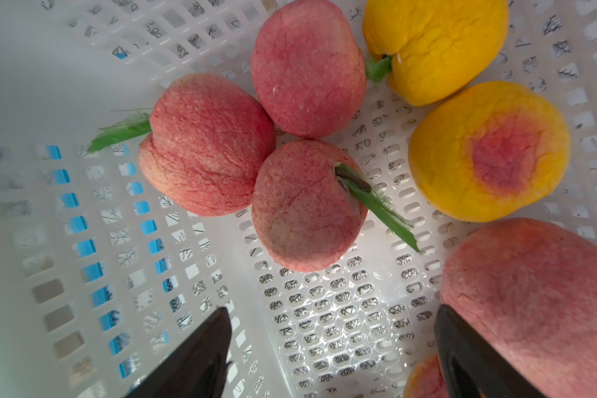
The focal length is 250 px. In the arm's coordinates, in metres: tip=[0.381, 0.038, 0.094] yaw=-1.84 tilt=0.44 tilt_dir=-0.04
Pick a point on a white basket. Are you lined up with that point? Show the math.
White basket: pixel (590, 18)
Where the gripper would land: (343, 252)
Offset right in the picture ≈ 0.101 m
Offset up in the picture ≈ 0.112 m
Picture right, in the arm's axes = (cos(yaw), sin(yaw)) = (cos(-1.84), sin(-1.84)) = (-0.266, -0.964)
Picture up, in the arm's axes = (-sin(yaw), cos(yaw)) = (0.964, -0.266)
Move = offset right × picture right + offset up × picture up = 0.101 × (-0.266, -0.964) + 0.112 × (0.964, -0.266) = (0.081, -0.127) m
Goal = tip + move = (0.381, 0.038) + (0.081, -0.127) = (0.462, -0.089) m
Length of the move = √(0.081² + (-0.127)²) = 0.151 m
Lined up (within 0.02 m)? 0.151 ≥ 0.02, so no
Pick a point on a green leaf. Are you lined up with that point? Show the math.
Green leaf: pixel (134, 127)
Where the gripper would land: (343, 252)
Offset right in the picture ≈ -0.100 m
Offset up in the picture ≈ 0.073 m
Picture right, in the arm's axes = (cos(yaw), sin(yaw)) = (cos(-1.84), sin(-1.84)) = (-0.266, -0.964)
Picture up, in the arm's axes = (-sin(yaw), cos(yaw)) = (0.964, -0.266)
Move = offset right × picture right + offset up × picture up = -0.100 × (-0.266, -0.964) + 0.073 × (0.964, -0.266) = (0.097, 0.077) m
Goal = tip + move = (0.381, 0.038) + (0.097, 0.077) = (0.478, 0.115) m
Length of the move = √(0.097² + 0.077²) = 0.124 m
Lined up (within 0.02 m)? 0.124 ≥ 0.02, so no
